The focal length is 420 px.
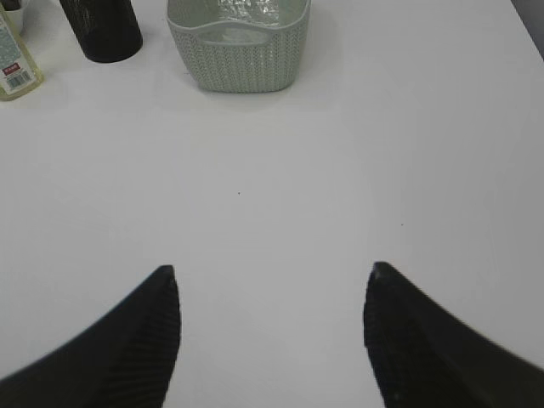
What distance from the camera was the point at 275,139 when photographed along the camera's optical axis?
0.45 meters

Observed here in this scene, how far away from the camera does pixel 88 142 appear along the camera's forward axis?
0.46 m

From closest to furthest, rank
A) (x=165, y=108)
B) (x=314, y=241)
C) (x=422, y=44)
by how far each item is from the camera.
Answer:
(x=314, y=241) < (x=165, y=108) < (x=422, y=44)

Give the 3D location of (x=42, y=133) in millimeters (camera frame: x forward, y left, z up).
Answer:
(466, 257, 61)

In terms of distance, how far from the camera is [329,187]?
40.8 centimetres

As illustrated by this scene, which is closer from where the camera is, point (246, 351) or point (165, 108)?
point (246, 351)

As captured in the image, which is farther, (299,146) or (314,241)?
(299,146)

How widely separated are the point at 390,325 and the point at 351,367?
0.778ft

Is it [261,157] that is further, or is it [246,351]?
[261,157]

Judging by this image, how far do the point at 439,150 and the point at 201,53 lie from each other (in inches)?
10.52

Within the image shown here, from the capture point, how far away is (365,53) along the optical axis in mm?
530

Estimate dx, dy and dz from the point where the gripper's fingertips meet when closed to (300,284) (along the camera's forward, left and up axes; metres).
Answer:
(0.229, -0.023, -0.056)

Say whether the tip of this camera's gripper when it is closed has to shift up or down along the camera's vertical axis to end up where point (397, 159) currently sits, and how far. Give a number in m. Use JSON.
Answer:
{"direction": "up", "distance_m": 0.054}

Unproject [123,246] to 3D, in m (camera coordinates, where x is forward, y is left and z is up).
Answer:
(0.377, 0.135, -0.053)

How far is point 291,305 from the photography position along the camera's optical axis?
34.0cm

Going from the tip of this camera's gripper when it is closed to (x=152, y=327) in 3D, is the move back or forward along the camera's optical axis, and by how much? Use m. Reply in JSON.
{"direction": "back", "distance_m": 0.026}

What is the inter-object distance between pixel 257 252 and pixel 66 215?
0.19 metres

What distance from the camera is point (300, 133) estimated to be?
0.45m

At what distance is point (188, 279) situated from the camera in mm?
356

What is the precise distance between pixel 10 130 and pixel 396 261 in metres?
0.43

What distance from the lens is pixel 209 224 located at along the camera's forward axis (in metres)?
0.39

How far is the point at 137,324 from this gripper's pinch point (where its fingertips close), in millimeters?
44

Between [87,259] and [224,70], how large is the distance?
0.24 m

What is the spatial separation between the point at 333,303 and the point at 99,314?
0.623 ft

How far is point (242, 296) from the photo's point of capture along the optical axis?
1.133 ft

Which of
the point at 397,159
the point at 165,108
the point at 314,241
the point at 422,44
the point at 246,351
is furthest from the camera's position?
the point at 422,44

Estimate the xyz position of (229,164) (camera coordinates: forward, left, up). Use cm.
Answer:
(43.0, 4.6, 2.4)
